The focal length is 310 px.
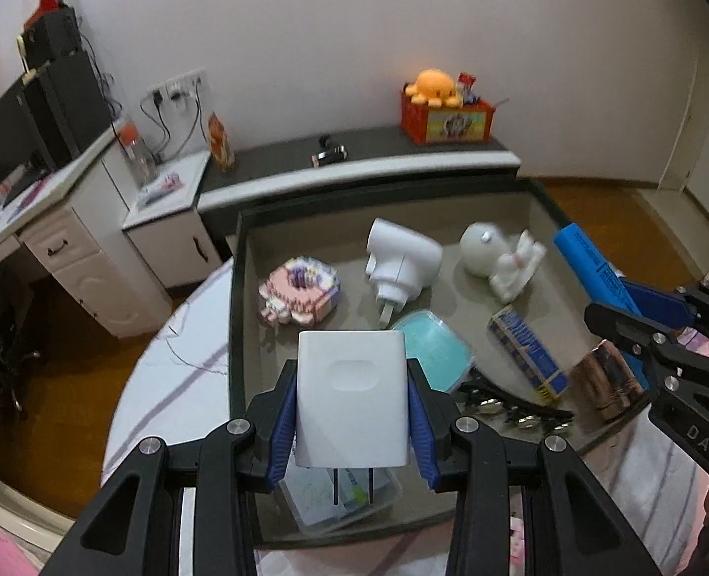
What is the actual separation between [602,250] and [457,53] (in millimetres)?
1220

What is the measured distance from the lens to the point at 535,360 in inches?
7.19

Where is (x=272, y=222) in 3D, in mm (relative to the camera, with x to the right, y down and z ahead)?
(-68, -54, 242)

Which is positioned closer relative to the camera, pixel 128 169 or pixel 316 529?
pixel 316 529

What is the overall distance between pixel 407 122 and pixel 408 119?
0.058 ft

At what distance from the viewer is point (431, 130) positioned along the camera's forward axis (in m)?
0.995

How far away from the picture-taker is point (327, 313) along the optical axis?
22.5cm

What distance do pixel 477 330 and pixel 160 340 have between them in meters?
0.266

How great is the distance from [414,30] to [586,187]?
5.278 ft

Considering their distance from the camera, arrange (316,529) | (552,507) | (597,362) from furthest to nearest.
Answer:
(597,362) → (316,529) → (552,507)

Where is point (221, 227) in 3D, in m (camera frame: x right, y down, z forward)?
(-0.452, -0.206, 0.958)

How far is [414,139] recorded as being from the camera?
1.061 m

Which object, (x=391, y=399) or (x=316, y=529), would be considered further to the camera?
(x=316, y=529)

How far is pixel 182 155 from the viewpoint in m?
1.033

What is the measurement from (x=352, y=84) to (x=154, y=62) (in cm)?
78.5

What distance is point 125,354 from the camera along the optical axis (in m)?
1.002

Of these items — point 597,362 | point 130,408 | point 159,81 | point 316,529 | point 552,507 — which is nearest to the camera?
point 552,507

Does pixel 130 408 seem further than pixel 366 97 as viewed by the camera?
No

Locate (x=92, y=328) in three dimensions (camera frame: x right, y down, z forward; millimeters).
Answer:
(-1285, 201, 1080)

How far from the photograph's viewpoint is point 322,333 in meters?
0.107

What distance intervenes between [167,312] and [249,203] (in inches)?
23.61

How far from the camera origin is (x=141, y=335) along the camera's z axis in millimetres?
1057

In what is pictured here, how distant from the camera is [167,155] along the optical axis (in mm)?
1006
